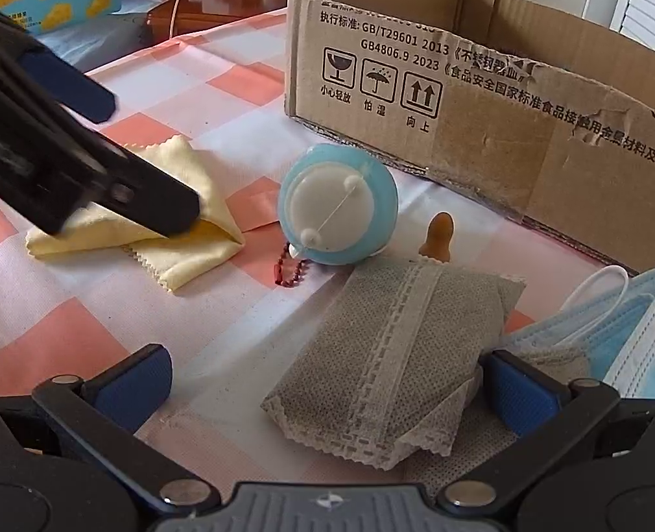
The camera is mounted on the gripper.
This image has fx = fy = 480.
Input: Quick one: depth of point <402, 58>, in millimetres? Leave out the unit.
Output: 215
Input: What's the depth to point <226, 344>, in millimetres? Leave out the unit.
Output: 163
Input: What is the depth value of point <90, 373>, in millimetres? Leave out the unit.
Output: 146
